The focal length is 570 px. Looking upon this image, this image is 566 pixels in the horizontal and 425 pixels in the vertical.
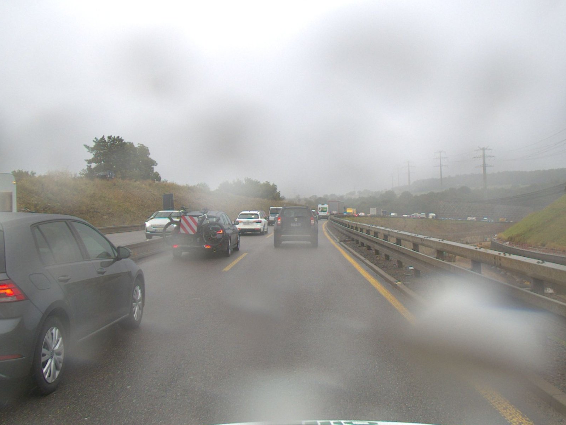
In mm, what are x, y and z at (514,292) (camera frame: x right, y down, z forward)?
(2389, 783, 5827)

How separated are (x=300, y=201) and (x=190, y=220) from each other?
664 cm

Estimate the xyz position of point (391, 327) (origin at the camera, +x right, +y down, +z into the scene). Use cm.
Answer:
(140, 141, 730)

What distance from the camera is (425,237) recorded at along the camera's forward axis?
35.5ft

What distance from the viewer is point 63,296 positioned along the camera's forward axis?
193 inches

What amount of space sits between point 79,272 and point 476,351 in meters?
4.03

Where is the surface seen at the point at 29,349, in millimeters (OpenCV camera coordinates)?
(-1869, 960, 4281)

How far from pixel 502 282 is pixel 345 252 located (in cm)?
1346

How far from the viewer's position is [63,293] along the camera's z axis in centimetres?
488

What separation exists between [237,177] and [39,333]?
1270cm

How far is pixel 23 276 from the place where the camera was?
4.35 meters

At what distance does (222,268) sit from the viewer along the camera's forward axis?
16.7 metres

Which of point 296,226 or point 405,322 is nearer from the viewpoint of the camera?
point 405,322

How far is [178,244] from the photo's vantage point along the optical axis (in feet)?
54.4

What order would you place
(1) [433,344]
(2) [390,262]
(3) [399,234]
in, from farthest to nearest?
(2) [390,262], (3) [399,234], (1) [433,344]

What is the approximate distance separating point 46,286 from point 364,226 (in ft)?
54.9

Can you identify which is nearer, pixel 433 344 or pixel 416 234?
pixel 433 344

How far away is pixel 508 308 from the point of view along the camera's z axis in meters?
6.05

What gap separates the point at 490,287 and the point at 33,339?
5055 mm

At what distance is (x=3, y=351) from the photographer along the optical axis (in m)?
3.89

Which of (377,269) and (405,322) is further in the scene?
(377,269)

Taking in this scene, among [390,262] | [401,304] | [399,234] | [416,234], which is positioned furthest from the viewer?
[390,262]

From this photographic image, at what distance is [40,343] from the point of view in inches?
179
